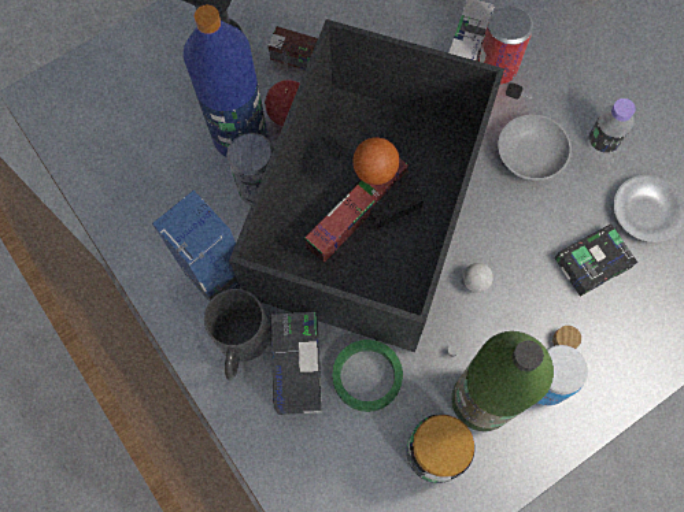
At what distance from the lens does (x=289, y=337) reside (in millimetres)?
1087

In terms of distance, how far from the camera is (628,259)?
1.164m

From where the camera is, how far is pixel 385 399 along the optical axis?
1.109 m

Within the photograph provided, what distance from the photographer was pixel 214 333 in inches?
44.84

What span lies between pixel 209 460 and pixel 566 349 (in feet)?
2.614

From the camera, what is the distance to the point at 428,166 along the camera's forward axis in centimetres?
124.4

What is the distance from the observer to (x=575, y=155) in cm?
125.1

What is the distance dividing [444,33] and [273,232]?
447 millimetres

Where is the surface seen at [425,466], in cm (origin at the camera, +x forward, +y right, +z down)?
(100.8, 10.5, 26.3)

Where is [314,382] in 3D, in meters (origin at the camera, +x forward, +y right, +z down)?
(1.067, -0.036, 0.168)

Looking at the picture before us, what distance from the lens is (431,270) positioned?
1.190 metres

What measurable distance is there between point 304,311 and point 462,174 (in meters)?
0.329

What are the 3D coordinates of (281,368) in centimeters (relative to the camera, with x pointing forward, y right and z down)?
(107.3, -8.1, 15.1)

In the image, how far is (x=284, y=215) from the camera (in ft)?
4.003

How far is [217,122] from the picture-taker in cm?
114.4
